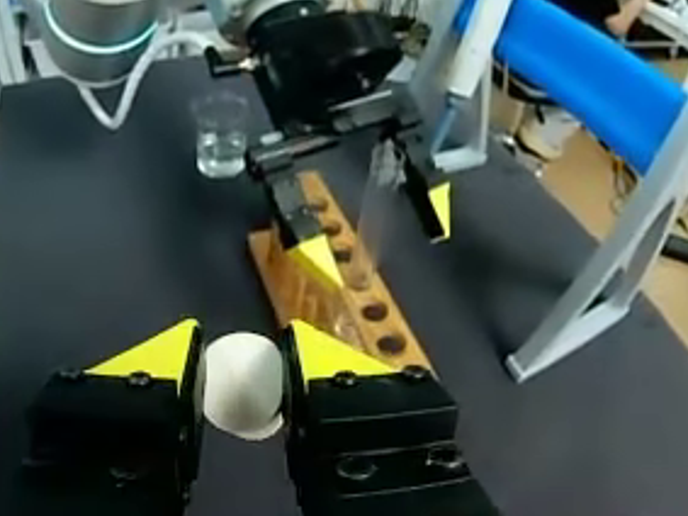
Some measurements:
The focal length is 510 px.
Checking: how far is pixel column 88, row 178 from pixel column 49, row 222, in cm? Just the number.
8.2
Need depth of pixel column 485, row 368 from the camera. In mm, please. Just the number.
459
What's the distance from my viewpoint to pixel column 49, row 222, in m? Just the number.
0.502
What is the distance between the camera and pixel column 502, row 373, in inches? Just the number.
18.0
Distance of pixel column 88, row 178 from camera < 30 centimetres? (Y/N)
N
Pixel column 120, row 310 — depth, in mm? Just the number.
448
